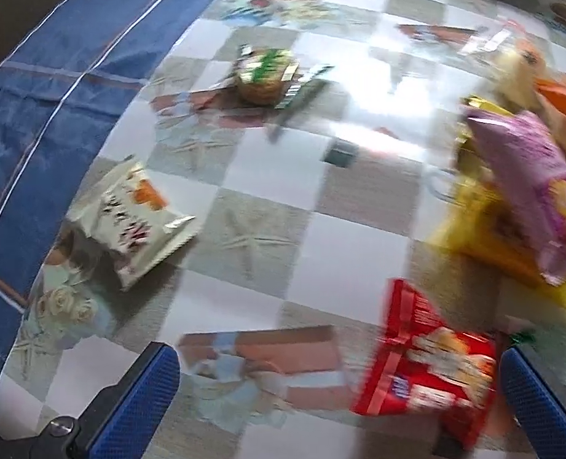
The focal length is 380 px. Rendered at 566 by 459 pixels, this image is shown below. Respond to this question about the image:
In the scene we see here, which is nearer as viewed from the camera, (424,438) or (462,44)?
(424,438)

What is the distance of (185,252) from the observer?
0.245 m

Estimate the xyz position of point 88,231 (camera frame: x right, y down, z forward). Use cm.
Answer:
(-13.9, 0.0, 24.3)

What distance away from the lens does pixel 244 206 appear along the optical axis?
0.257 metres

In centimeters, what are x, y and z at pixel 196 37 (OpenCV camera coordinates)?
(-9.4, -19.4, 34.5)

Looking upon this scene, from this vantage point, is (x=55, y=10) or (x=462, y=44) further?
(x=55, y=10)

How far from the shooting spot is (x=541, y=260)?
0.163 metres

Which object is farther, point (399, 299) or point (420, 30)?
point (420, 30)

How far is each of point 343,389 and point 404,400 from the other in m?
0.047

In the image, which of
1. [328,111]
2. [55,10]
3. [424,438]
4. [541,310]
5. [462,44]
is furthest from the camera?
[55,10]

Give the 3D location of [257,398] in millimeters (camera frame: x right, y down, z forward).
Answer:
(-17, 96, 201)

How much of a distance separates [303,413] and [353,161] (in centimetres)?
17.4

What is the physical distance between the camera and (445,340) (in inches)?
6.67

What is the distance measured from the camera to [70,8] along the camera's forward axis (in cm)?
42.0

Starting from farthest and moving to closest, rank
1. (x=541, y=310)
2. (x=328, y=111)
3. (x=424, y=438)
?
1. (x=328, y=111)
2. (x=541, y=310)
3. (x=424, y=438)

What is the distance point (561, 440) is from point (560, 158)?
17.1cm

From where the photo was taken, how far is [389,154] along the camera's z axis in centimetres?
26.8

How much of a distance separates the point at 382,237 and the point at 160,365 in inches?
6.89

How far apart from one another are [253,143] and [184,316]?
5.33 inches

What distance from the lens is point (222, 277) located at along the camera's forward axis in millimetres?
236

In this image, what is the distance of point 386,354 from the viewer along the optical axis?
0.174 metres

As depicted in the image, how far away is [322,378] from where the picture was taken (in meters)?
0.205

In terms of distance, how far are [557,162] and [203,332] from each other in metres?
0.230
